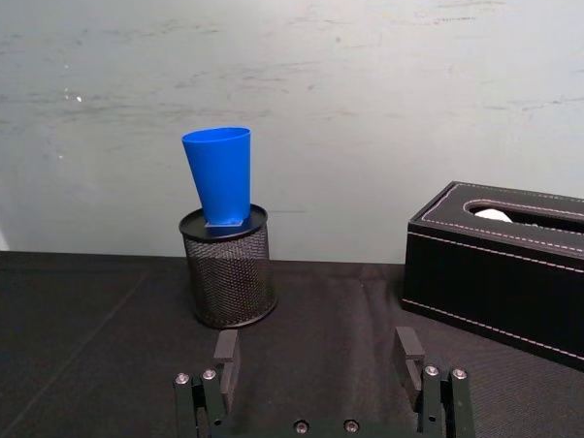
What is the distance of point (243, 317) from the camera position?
36.3 cm

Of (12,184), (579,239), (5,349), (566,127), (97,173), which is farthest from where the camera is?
(12,184)

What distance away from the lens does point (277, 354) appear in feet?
1.09

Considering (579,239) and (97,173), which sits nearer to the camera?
(579,239)

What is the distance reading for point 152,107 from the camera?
71.0cm

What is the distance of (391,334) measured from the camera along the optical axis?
0.35m

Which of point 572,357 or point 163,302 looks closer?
point 572,357

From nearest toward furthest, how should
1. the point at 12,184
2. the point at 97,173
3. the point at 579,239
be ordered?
1. the point at 579,239
2. the point at 97,173
3. the point at 12,184

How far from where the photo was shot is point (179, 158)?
2.439 feet

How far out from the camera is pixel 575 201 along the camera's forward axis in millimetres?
354

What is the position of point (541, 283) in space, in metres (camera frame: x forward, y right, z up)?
(0.290, 0.190, -0.049)

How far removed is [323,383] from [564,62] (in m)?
0.57

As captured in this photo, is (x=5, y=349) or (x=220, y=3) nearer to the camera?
(x=5, y=349)

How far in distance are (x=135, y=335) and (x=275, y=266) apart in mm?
174

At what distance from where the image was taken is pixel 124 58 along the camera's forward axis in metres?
0.68

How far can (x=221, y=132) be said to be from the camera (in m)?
0.37

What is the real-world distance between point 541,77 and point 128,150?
72.9 cm

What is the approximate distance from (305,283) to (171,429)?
205 millimetres

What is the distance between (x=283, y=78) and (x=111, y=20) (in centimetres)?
32.2

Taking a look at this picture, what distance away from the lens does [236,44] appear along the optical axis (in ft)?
2.08

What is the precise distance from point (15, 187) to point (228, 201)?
773mm

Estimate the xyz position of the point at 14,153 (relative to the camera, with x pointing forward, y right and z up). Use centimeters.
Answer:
(82.2, -60.8, 14.3)

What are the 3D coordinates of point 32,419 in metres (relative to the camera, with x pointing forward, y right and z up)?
(0.285, -0.196, -0.152)
